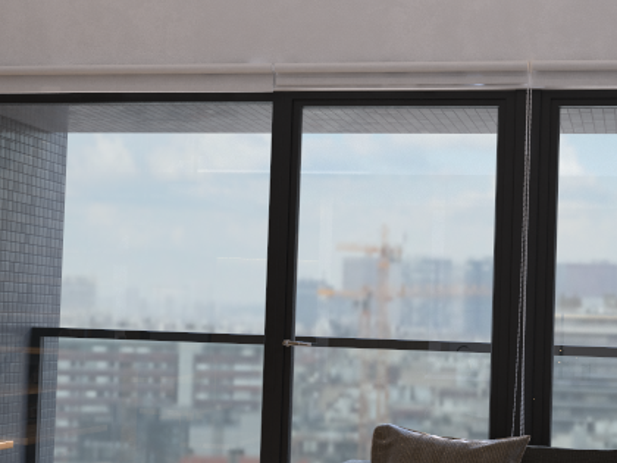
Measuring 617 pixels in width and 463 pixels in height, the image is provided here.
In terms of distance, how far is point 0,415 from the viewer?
18.5 ft

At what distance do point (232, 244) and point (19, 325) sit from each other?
101 cm

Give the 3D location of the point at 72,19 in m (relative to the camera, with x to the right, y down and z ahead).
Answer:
(-1.00, -0.90, 5.63)

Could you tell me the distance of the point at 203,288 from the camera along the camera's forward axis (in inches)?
215

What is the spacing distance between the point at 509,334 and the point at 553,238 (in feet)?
1.37

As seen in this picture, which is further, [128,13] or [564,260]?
[128,13]

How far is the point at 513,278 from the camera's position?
16.8 ft

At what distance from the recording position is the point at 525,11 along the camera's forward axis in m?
5.16

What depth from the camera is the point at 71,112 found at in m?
5.67

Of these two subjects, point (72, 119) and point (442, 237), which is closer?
point (442, 237)

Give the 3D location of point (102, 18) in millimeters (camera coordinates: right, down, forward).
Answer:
(-874, -902, 5599)

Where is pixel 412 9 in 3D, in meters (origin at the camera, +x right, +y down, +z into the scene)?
(0.42, -0.89, 5.27)

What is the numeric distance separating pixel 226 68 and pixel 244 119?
0.76ft

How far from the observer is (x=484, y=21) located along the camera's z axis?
520 centimetres

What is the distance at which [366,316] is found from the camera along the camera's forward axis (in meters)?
5.31

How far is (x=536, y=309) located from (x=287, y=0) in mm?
1626

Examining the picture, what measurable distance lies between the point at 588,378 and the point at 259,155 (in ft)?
5.34

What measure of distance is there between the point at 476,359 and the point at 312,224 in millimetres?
877

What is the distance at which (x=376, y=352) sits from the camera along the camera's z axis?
5.29m

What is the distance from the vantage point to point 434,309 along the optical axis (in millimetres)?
5239
